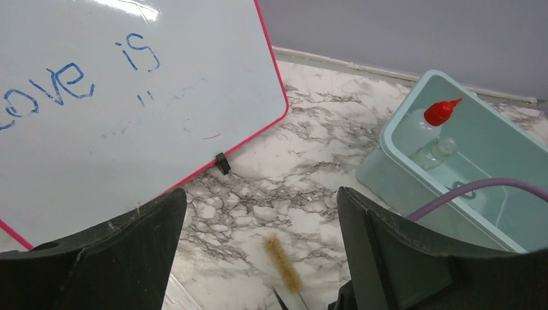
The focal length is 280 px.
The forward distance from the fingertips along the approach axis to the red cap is 25.7 centimeters.
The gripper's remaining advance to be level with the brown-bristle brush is 9.5 centimeters.
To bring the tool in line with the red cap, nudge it right.
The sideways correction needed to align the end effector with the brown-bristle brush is 0.2 centimeters to the right.
